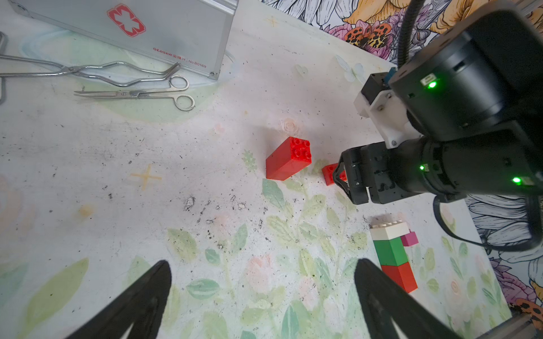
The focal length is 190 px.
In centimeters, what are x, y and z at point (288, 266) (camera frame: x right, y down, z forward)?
(3.2, 13.6, 27.0)

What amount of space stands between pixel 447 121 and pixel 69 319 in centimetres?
34.7

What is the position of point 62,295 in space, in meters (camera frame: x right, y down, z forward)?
(-0.186, 0.113, 0.175)

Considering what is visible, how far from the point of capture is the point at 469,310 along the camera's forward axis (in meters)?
0.393

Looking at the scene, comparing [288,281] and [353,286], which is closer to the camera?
[288,281]

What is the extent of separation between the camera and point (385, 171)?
0.732 feet

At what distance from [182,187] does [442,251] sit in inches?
21.74

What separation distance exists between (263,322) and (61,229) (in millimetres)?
239

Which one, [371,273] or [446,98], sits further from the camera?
[446,98]

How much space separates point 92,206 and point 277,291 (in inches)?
9.32

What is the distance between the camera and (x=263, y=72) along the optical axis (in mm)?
384

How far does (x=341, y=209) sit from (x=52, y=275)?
0.376 metres

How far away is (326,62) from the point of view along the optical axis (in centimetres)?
49.3

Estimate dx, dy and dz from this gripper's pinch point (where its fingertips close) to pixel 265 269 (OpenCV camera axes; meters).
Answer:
(0.000, 0.082, 0.161)

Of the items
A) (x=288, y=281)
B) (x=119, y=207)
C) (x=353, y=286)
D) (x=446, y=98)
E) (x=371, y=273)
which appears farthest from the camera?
(x=353, y=286)

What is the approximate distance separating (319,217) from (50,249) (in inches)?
12.79

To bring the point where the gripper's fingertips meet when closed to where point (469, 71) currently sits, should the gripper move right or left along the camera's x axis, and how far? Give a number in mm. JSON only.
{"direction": "right", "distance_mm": 126}

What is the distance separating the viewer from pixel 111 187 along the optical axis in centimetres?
21.7

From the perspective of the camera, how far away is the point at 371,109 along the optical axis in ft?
0.792

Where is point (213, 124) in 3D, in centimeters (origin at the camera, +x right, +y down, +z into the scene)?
(-8.1, -5.8, 29.8)

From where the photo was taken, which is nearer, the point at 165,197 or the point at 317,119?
the point at 165,197

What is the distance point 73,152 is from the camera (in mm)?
213

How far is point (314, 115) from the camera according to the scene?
40.1cm

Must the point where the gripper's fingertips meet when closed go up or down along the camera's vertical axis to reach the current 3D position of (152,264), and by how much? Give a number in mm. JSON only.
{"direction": "down", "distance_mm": 53}

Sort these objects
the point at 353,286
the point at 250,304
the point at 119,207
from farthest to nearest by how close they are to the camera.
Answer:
the point at 353,286, the point at 250,304, the point at 119,207

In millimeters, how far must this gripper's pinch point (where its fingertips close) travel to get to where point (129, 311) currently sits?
56

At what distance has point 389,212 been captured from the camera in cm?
39.6
